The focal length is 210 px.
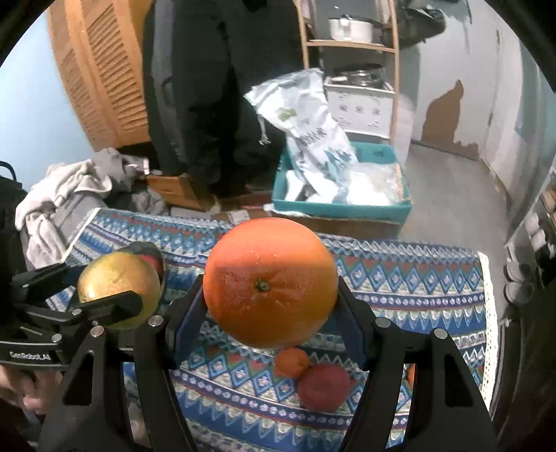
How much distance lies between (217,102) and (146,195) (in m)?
0.711

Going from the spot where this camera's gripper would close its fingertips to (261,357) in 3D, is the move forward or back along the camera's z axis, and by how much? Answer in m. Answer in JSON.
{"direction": "forward", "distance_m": 0.152}

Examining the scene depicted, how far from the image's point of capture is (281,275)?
0.079 metres

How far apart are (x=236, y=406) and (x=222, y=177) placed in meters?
0.619

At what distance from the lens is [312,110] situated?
0.507 metres

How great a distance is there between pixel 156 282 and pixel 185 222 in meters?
0.343

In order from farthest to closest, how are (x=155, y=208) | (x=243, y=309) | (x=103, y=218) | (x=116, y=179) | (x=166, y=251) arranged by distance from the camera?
(x=155, y=208) → (x=116, y=179) → (x=103, y=218) → (x=166, y=251) → (x=243, y=309)

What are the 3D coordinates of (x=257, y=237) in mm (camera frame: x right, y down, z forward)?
(-5, 5, 89)

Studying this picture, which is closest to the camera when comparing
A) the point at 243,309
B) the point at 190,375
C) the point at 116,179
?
the point at 243,309

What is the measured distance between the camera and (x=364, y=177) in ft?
1.563

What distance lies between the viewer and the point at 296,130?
46.8 cm

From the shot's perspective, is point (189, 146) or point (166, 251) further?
point (189, 146)

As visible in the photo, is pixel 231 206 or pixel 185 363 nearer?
pixel 185 363

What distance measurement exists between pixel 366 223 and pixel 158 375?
51.6 centimetres

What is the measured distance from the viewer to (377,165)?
1.412 ft

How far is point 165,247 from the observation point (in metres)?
0.450

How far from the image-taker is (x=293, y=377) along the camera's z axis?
23.3cm

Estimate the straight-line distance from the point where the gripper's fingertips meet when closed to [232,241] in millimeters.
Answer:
51

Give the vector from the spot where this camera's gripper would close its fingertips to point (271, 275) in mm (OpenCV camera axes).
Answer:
(0, -18, -50)

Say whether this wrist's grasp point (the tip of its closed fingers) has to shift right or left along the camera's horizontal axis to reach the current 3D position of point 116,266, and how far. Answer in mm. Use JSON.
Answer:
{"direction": "left", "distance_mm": 113}

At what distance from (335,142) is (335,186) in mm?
138

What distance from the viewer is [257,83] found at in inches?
18.51

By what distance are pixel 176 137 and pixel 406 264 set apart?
686 mm

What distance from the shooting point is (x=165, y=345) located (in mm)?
63

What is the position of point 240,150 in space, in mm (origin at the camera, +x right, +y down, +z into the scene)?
(-90, -237, 649)

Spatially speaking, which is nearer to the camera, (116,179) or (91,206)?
(91,206)

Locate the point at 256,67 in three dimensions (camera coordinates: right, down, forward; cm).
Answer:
(-3.2, -40.8, 44.8)
